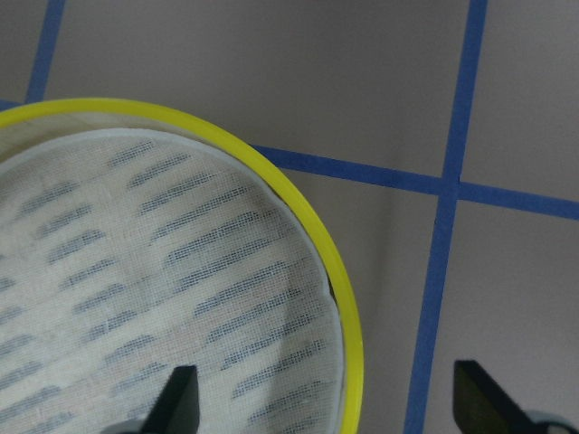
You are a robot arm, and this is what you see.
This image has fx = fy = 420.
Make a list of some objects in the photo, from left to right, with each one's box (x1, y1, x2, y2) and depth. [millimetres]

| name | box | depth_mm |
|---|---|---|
| white striped cloth | [0, 128, 344, 434] | 204 |
| yellow round tray | [0, 99, 364, 434] | 180 |

